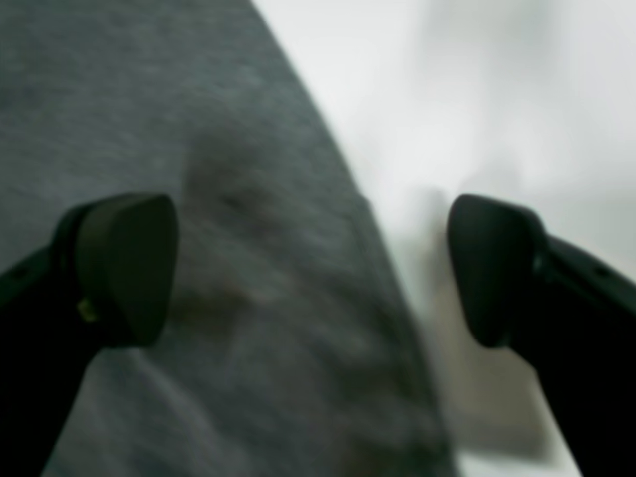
the point at <601, 230> ↔ the point at <106, 85> distance (centimetres) ... 18
lens-to-point at <106, 85> distance (centimetres) ... 13
distance from camera to the point at <287, 173> (centimetres) ... 13
